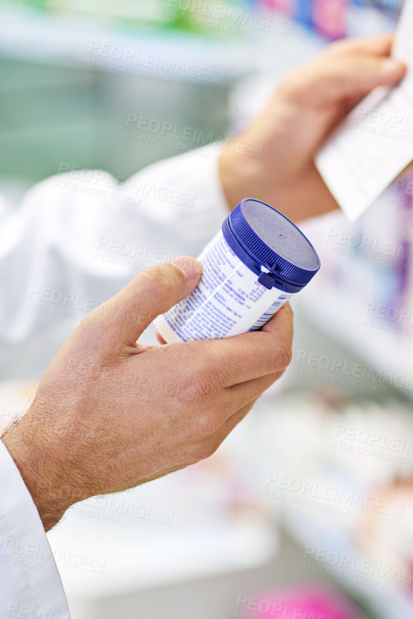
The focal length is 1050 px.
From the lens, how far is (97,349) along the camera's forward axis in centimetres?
91

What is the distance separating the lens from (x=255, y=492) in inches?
96.2

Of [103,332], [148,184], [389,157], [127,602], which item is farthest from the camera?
[127,602]

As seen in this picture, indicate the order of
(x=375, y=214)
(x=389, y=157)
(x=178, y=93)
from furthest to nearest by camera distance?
(x=178, y=93) → (x=375, y=214) → (x=389, y=157)

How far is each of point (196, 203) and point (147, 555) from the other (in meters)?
1.30

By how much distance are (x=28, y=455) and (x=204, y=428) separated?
156mm

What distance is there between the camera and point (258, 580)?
8.11ft

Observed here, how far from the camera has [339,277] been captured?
204 cm

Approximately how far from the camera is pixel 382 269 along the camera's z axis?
1914 mm

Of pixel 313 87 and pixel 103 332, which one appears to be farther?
pixel 313 87

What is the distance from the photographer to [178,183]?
4.61 ft

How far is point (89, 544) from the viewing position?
249 centimetres

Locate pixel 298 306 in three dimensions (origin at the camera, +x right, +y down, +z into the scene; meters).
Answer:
(0.20, -0.01, 2.24)

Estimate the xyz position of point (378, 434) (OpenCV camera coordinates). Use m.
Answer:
(0.34, 0.25, 2.07)

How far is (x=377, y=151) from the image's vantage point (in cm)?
114

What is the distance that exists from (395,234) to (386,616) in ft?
2.45

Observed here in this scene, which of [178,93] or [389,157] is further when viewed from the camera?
[178,93]

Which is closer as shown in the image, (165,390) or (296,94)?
(165,390)

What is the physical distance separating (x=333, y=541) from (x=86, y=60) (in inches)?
47.4

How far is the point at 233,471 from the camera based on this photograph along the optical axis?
2.53 m

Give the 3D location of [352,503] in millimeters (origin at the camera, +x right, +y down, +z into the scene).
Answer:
(284, 378, 2046)

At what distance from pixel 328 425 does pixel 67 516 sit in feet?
2.61

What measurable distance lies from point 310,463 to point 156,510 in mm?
525
